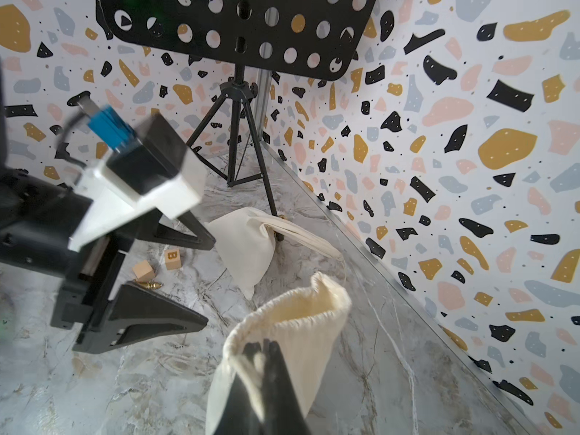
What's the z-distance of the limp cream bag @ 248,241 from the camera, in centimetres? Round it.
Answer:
46 centimetres.
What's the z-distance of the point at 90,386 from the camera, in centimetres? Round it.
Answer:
35 centimetres.
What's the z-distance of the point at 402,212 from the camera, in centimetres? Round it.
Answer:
57 centimetres.
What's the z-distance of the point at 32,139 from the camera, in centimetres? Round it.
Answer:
47 centimetres.
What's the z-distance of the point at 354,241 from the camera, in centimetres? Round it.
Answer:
67 centimetres.
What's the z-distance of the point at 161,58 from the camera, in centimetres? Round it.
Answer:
54 centimetres.
